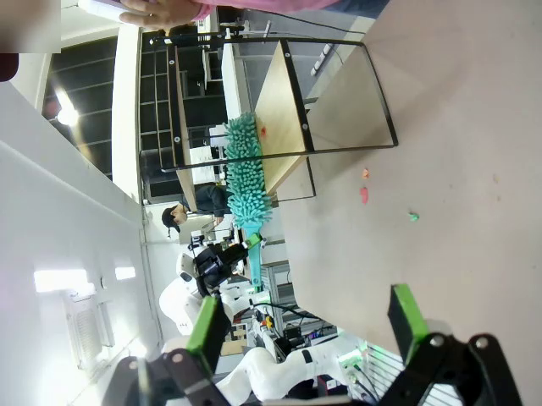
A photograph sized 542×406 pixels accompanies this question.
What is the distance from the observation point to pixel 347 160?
2.063 feet

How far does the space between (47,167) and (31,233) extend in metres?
0.69

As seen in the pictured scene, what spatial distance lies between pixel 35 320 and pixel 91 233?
1.53 metres

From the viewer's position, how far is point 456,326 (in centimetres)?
35.5

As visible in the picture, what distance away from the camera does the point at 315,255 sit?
0.90 meters

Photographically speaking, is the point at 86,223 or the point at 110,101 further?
the point at 110,101

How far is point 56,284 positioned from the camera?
227.3 cm

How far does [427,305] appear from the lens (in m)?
0.42

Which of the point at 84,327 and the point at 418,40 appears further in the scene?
the point at 84,327

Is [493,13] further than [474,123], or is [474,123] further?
[474,123]

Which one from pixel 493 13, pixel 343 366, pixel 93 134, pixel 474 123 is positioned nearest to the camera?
pixel 493 13

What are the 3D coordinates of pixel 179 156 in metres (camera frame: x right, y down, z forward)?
(-0.108, -0.070, 0.374)

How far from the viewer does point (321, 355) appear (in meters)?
0.94

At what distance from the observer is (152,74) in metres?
5.25

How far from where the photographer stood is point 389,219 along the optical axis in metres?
0.51

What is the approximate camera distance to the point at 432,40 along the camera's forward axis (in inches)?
12.73

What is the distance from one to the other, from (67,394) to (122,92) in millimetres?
4809

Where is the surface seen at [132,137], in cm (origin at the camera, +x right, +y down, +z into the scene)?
(-229.9, -129.2, 488.3)

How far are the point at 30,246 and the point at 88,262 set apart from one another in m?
1.09

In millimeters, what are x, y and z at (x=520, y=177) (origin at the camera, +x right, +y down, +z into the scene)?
(263, -36, 240)

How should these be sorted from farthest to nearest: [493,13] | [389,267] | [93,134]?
1. [93,134]
2. [389,267]
3. [493,13]

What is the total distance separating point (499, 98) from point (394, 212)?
0.903 feet

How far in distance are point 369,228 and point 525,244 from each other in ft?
1.14
